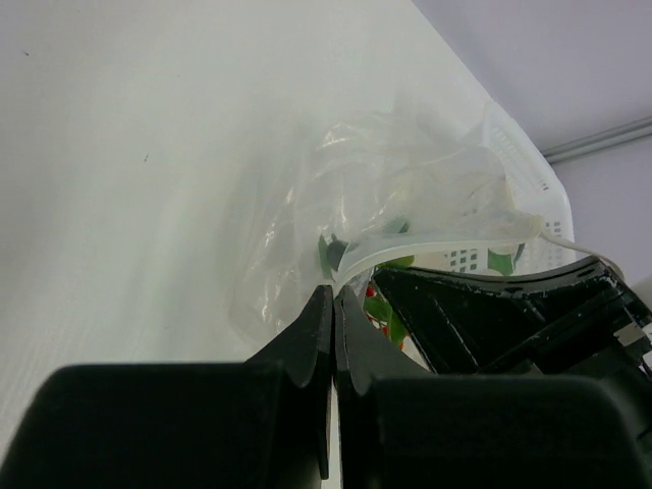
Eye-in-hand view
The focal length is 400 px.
(1) What's the as-the-crow-flies distance from the surface at [205, 234] to the surface at [132, 141]? Report lengths in cm. Round it.
Solution: 8
(2) Tell me the depth offset from the surface at [220, 132] to the surface at [358, 88]. Report lengths in cm. Round it.
Solution: 14
(3) How far back from the lens is the surface at [133, 158]? Report lengths in cm. Round it.
Solution: 27
(4) Camera distance of the surface at [205, 234]? Report lengths in cm. Round it.
Solution: 29
(5) How far off is the surface at [132, 141] from whoever took this picture? Report lengths in cm. Round it.
Solution: 27
(6) From where this photo was taken, how far away is the surface at [185, 333]? Report lengths in cm. Round it.
Solution: 27
